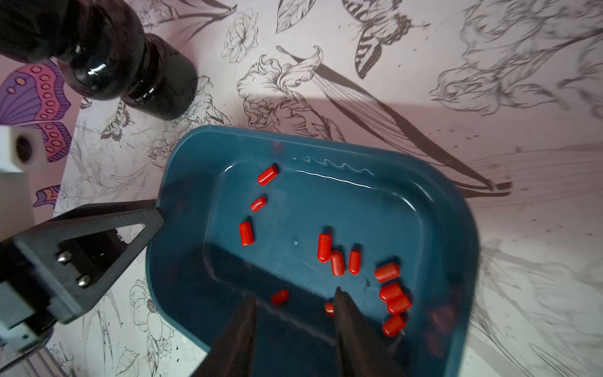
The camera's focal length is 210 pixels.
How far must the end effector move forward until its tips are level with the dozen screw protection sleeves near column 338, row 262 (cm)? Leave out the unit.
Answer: 8
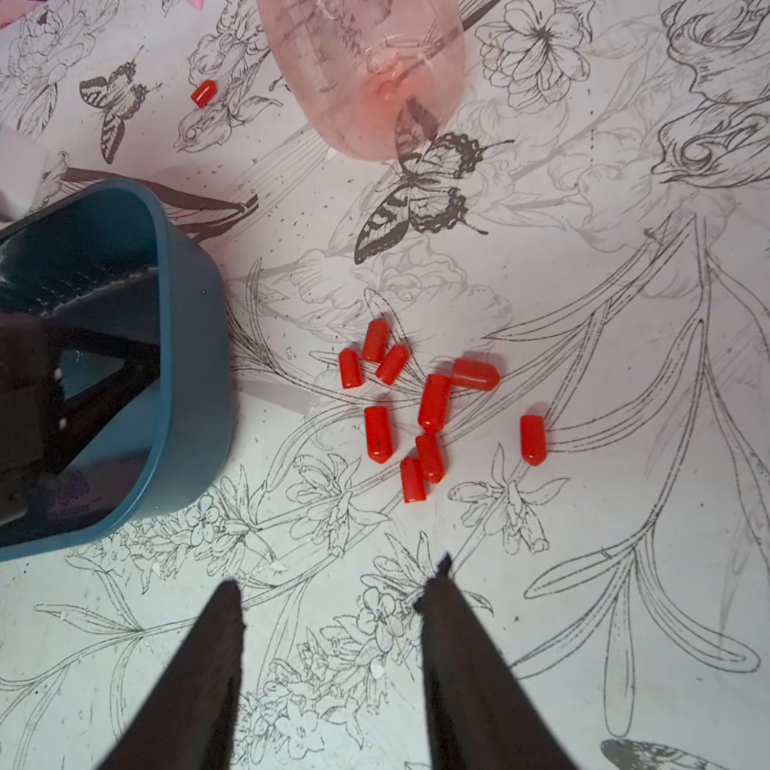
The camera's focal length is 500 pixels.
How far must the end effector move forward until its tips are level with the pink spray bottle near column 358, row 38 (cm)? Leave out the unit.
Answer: 17
